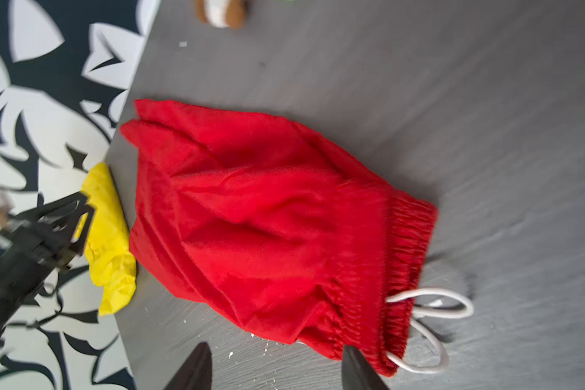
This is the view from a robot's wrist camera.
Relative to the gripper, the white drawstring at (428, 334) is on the right.
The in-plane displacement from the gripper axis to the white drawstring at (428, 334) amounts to 13.0 centimetres to the right and 10.1 centimetres down.
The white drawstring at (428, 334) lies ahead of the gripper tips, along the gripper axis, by 8.9 centimetres.
